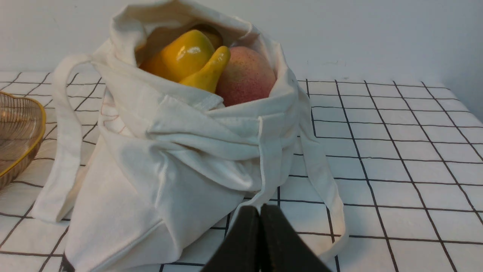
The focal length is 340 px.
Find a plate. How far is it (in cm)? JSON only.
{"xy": [22, 112], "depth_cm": 42.5}
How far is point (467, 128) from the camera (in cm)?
47.9
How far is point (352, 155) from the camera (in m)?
0.42
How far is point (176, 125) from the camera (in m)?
0.25
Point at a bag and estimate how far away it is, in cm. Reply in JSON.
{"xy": [188, 152], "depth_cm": 26.6}
